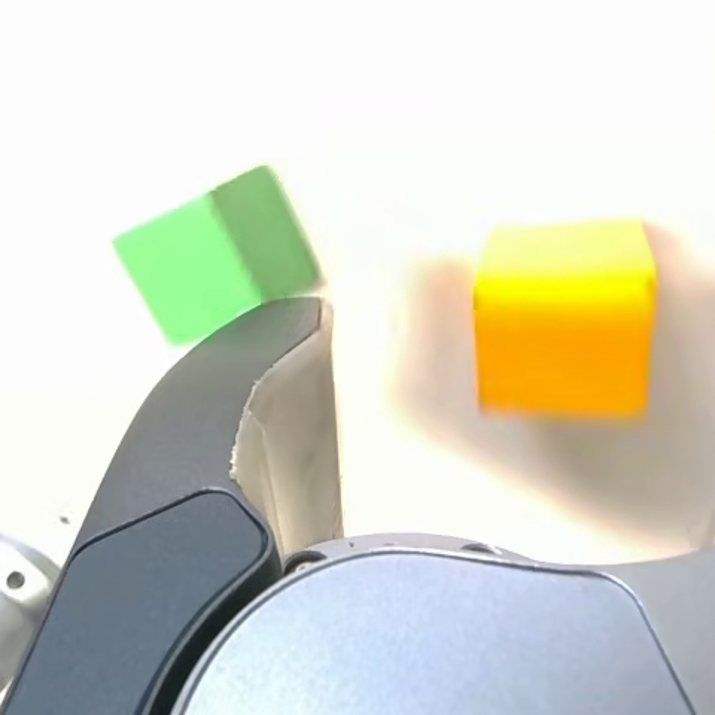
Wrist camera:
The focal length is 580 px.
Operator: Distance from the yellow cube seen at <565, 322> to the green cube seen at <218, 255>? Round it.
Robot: 9 cm
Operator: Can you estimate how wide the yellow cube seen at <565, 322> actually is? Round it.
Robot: 4 cm
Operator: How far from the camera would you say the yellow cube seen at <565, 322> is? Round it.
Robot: 14 cm
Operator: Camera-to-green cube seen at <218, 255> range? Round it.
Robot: 16 cm
